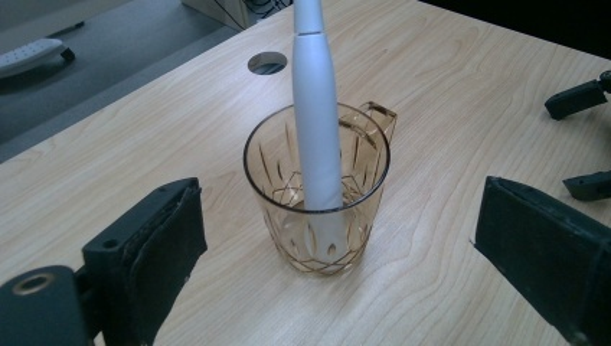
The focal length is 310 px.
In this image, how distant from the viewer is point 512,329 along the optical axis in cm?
19.6

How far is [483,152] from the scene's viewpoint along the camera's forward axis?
0.283 meters

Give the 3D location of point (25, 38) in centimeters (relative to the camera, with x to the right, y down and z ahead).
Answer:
(-90.2, -43.4, 100.0)

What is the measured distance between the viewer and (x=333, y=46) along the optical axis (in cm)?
39.9

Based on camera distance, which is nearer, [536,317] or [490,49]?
[536,317]

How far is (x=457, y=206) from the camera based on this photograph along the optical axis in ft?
0.823

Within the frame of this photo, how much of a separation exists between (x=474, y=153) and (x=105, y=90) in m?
1.521

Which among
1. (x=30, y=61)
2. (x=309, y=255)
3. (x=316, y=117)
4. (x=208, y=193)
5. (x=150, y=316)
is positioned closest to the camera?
(x=150, y=316)

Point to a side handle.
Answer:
[384, 117]

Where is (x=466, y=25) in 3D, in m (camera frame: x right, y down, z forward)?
(0.213, -0.197, 0.413)

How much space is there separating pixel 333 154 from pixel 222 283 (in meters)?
0.127

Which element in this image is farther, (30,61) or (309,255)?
(30,61)

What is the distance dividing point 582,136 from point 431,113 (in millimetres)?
136

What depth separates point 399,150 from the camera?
11.40 inches

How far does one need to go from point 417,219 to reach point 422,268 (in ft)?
0.130

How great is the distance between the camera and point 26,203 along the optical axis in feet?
0.916

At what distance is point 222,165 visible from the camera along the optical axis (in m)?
0.293

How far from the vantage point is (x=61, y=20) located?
103.5 centimetres

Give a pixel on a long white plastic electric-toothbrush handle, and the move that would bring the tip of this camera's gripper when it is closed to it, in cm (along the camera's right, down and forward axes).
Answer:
(317,130), offset (-0.3, -3.1, 5.6)
